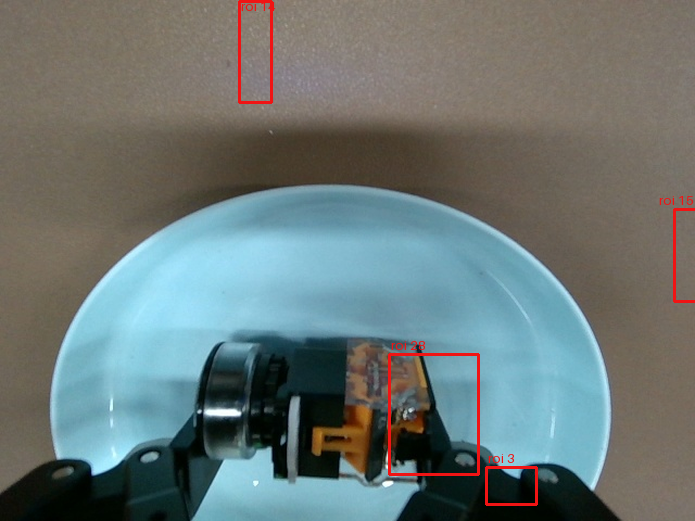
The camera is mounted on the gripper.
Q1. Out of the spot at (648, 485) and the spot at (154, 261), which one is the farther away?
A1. spot at (648, 485)

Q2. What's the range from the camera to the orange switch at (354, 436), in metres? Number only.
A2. 0.114

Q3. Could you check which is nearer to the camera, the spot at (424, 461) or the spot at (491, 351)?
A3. spot at (424, 461)

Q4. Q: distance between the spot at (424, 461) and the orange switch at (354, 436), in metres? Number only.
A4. 0.026

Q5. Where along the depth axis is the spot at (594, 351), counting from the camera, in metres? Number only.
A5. 0.133

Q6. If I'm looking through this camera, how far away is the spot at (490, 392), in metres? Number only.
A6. 0.152

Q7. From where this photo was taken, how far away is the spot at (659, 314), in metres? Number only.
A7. 0.148

